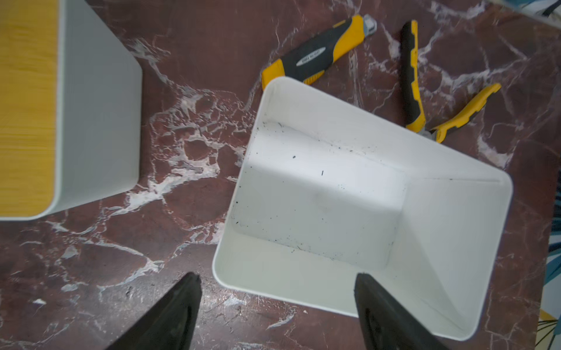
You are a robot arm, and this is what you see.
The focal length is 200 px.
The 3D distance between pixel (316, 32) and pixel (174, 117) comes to 0.183 m.
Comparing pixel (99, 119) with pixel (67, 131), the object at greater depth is pixel (99, 119).
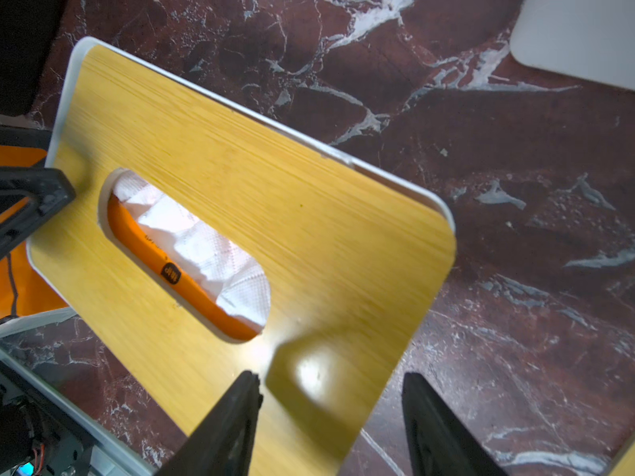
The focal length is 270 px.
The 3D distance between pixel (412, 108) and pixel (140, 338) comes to 0.200 m.
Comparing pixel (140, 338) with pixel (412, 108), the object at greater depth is pixel (412, 108).
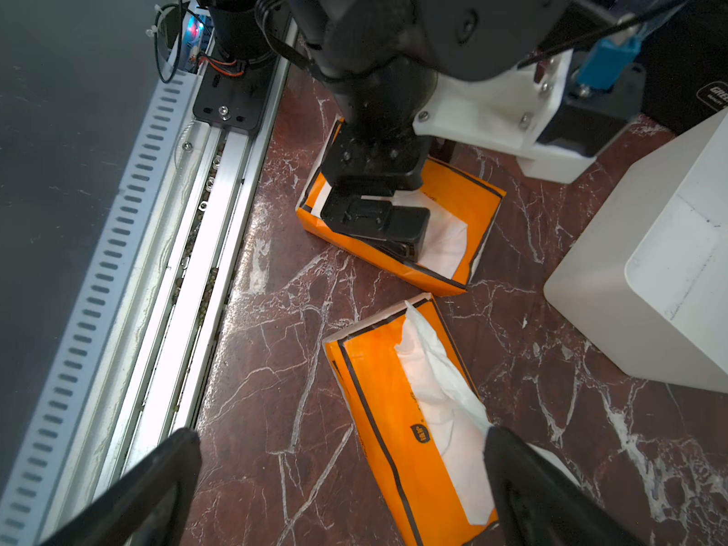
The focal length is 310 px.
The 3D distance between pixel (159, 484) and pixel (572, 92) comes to 0.201 m.
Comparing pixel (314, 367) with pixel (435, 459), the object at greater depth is pixel (314, 367).
